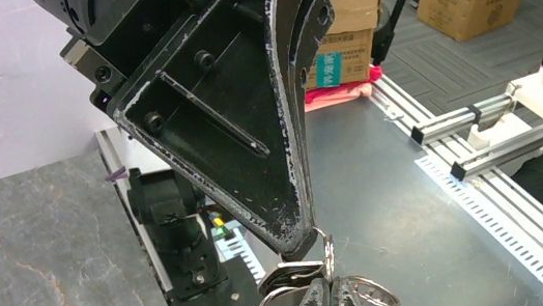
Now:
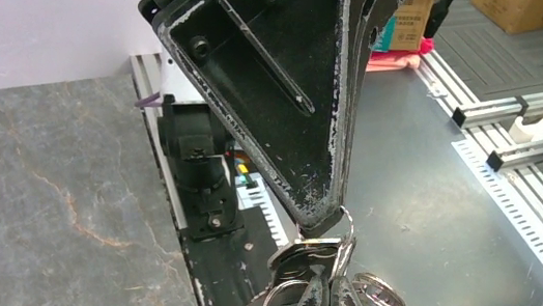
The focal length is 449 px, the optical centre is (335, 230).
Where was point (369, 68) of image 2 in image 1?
[324, 104]
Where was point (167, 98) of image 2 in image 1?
[132, 172]
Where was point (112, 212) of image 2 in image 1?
[98, 286]
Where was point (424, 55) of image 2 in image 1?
[375, 82]
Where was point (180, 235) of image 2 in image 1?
[168, 298]
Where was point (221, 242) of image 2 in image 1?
[208, 296]
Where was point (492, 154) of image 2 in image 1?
[454, 164]
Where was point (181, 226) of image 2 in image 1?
[167, 288]
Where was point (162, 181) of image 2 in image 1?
[142, 247]
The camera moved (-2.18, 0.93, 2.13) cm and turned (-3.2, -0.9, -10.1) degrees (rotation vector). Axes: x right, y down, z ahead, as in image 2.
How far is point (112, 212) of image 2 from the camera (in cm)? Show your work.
In image 1: (98, 286)
Lens distortion: small
Without the rotation = (98, 286) rotated by (3.2, 0.9, 10.1) degrees = (104, 219)
Disparity in x = 104 − 112 = -8 px, too small to triangulate
Depth by eye ≈ 57.6 cm
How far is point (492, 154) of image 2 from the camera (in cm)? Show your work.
In image 1: (454, 164)
Lens distortion: small
Without the rotation = (454, 164) rotated by (3.2, 0.9, 10.1) degrees = (475, 161)
Disparity in x = 475 − 492 = -17 px
Pixels from centre = 475 − 335 = 140 px
Depth = (focal length × move right − pixels from centre × move ahead) ÷ disparity = (449 × (-2.18) − 140 × 2.13) ÷ (-17) = (-978.82 − 298.2) ÷ (-17) = -1277.02 ÷ (-17) = 75.1 cm
